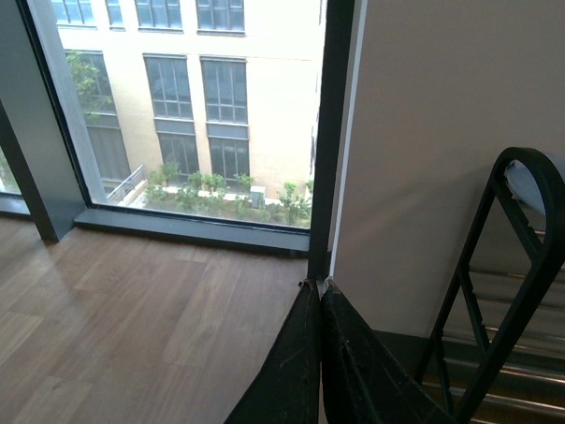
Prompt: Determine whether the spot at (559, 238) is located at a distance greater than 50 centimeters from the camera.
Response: no

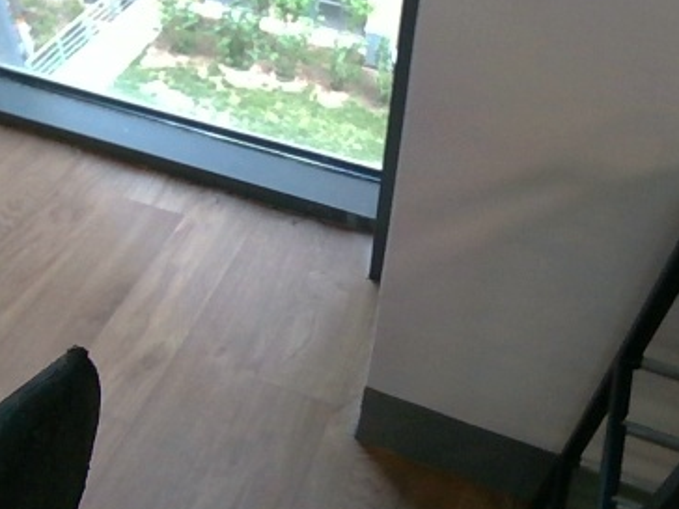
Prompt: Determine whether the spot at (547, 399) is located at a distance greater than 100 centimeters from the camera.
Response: no

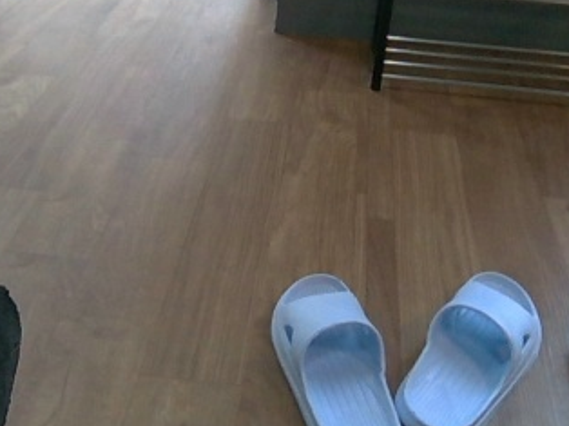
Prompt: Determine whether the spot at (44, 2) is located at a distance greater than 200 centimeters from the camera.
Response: no

